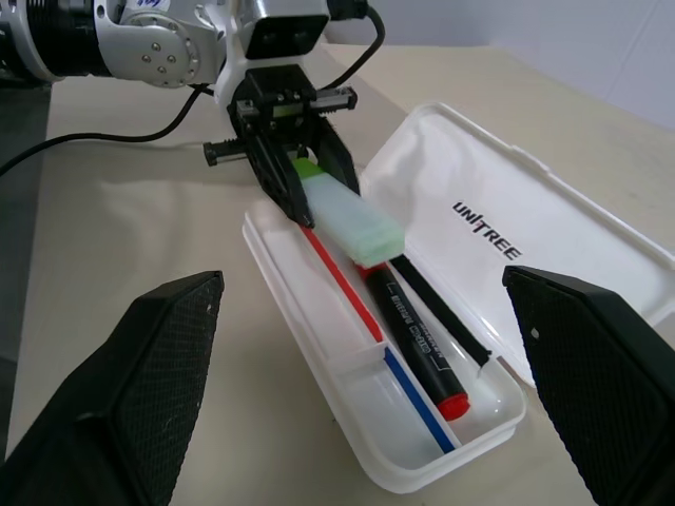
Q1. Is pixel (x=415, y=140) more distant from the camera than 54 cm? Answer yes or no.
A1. No.

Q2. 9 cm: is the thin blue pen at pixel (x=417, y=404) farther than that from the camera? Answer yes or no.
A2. Yes.

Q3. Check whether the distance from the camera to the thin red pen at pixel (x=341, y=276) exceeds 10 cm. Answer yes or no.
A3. Yes.

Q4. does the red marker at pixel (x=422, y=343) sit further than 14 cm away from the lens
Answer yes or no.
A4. Yes.

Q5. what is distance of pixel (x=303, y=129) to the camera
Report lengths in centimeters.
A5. Approx. 28.2 cm.

